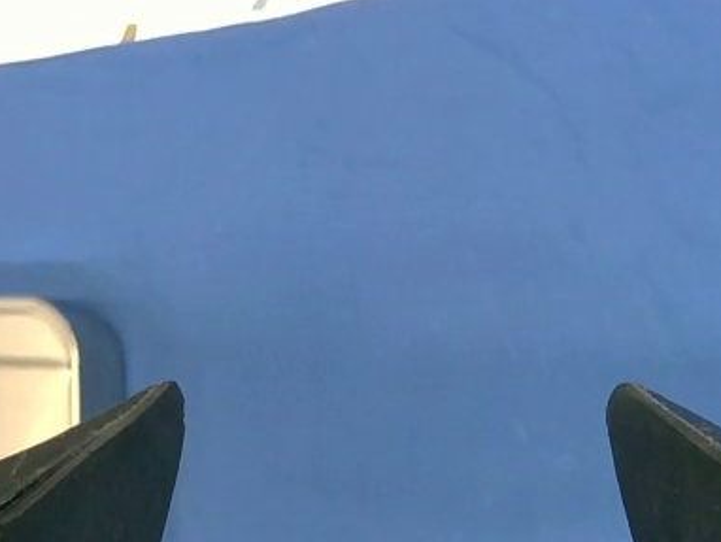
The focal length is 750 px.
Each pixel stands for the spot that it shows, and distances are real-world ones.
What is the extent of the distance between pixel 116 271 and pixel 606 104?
0.248 meters

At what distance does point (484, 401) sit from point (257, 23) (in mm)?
208

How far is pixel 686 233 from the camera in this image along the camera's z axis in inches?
11.77

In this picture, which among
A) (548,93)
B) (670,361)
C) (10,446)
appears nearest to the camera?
(670,361)

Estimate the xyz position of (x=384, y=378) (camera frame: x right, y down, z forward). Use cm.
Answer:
(1.1, 4.9, 33.7)

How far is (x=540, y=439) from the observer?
1.029 feet

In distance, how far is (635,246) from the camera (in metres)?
0.305

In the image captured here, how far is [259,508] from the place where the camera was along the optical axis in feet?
1.156

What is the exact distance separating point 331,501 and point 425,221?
136 millimetres

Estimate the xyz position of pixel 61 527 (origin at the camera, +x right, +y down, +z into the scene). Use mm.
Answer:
(-39, 34, 97)

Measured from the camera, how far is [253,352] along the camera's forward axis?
357mm

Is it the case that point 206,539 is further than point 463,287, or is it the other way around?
point 206,539

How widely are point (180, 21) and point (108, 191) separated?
0.092 meters

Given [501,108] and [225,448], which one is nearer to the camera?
[501,108]

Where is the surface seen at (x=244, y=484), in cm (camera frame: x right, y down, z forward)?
(-5.6, 10.3, 35.5)

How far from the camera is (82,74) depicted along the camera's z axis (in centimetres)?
39.4

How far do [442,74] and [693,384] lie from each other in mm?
171

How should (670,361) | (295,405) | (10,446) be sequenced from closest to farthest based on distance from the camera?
(670,361)
(295,405)
(10,446)

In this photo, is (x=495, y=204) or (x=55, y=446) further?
(x=495, y=204)

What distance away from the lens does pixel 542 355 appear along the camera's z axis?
0.315 metres

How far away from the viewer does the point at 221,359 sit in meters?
0.362

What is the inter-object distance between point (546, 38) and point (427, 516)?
0.216 meters

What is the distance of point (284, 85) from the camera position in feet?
1.174
